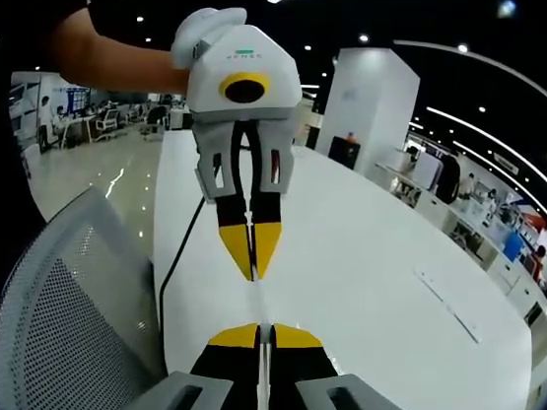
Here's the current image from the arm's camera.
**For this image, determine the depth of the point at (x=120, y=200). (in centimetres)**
Its depth is about 190.7 centimetres.

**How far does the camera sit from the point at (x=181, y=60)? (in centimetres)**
Approximately 10.7 centimetres.

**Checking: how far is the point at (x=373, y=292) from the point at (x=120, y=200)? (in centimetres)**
It's about 249.1 centimetres.

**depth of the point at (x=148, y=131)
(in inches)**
I'd estimate 160.4 inches.

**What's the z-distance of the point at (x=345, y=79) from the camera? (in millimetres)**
Somewhere near 2494 millimetres.

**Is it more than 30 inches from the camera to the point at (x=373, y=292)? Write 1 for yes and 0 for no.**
0

